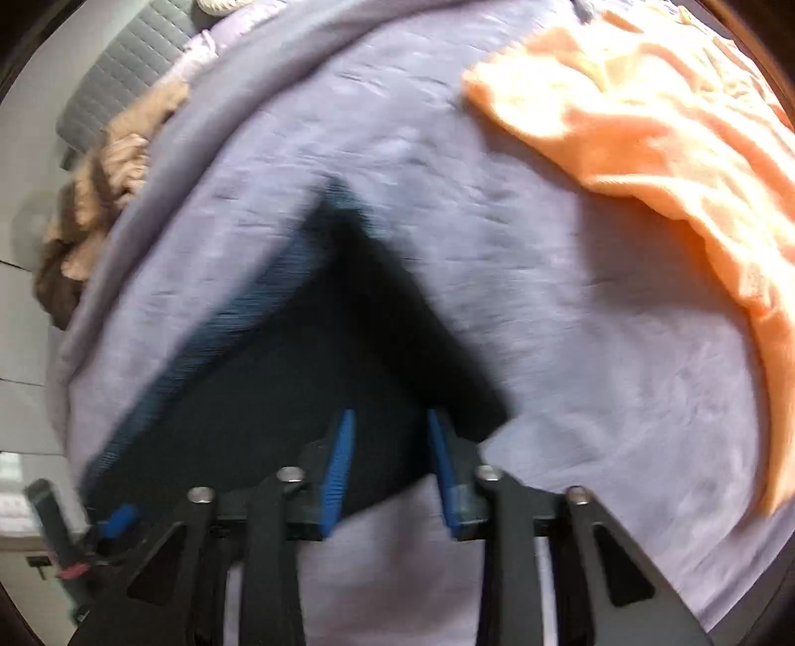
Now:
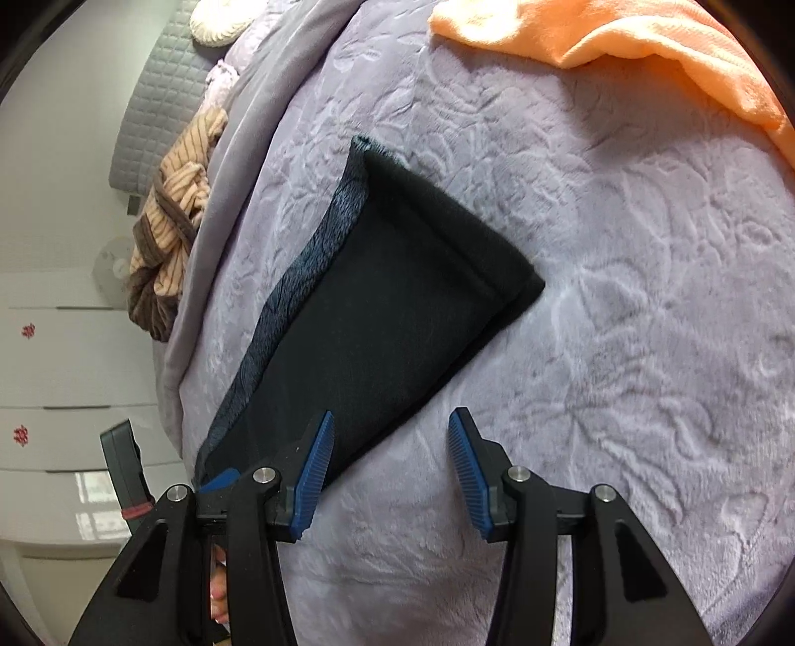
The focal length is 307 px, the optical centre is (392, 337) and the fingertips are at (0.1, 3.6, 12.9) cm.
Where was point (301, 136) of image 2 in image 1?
[266, 152]
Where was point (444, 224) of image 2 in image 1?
[414, 317]
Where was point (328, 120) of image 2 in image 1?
[306, 145]
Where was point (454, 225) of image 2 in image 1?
[425, 322]
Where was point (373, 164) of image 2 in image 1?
[345, 220]
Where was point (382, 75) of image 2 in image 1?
[382, 114]
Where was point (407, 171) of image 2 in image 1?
[384, 241]
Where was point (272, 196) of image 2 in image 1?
[214, 210]
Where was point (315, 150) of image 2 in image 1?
[279, 175]
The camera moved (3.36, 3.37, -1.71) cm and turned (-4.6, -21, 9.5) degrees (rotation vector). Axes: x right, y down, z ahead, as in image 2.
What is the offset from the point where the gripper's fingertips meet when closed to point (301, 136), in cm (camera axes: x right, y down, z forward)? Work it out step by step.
Same point in image 1: (266, 152)
Lens distortion: too large to triangulate
Depth by eye ≈ 23.2 cm
Right of the camera ≈ -8.4 cm
Down from the camera ≈ -18.7 cm
Offset = (right, down, depth) - fingertips = (-8.4, -18.7, 23.2) - (0.1, 3.6, 12.9) = (-8.5, -22.3, 10.3) cm
If I closed now, would that point be between the fingertips? no
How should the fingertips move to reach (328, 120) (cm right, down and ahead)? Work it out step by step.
Same point in image 1: (306, 145)
Lens distortion: too large to triangulate
Depth by eye ≈ 20.8 cm
Right of the camera ≈ -5.4 cm
Down from the camera ≈ -18.4 cm
Offset = (right, down, depth) - fingertips = (-5.4, -18.4, 20.8) - (0.1, 3.6, 12.9) = (-5.5, -22.0, 7.9) cm
If I closed now, would that point be between the fingertips? no
